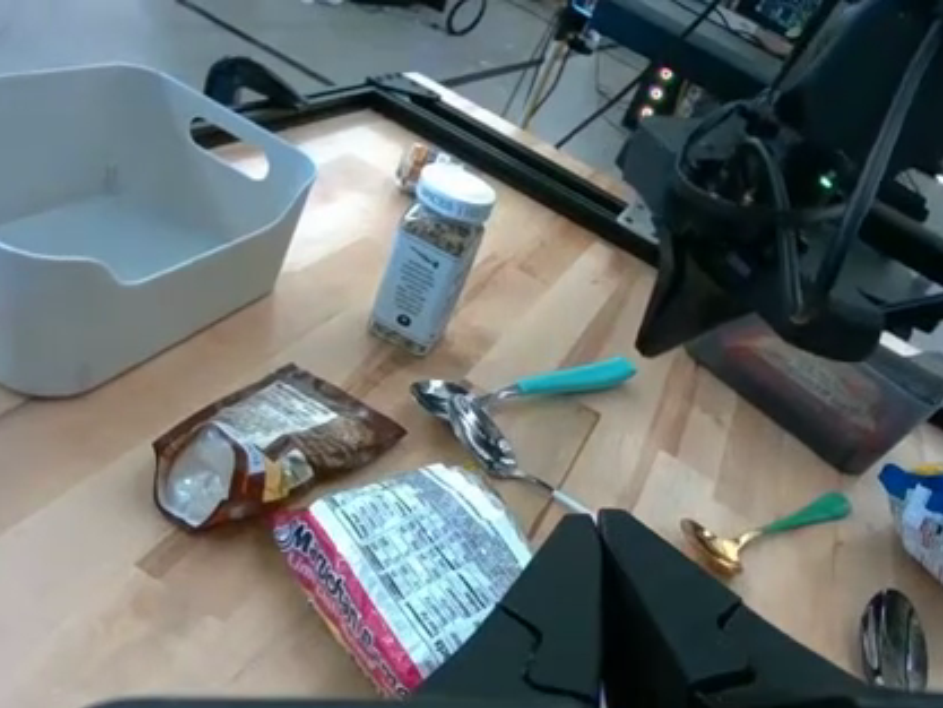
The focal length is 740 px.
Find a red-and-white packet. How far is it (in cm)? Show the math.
Position in the image: (405, 564)
Edges: (324, 617), (495, 495)
Size in pixels = √((495 − 324)² + (617 − 495)²) = 210 px
Physical size ≈ 8.1 cm
Depth = focal length × physical size ÷ size in pixels = 740 × 8.1 ÷ 210 = 28.5 cm
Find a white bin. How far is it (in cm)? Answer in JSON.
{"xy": [68, 204], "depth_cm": 43.2}
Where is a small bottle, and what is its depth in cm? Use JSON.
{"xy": [433, 256], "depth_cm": 42.0}
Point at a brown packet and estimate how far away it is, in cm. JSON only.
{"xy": [267, 442], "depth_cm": 33.7}
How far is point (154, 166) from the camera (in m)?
0.450
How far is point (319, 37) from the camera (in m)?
3.537
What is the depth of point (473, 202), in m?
0.405
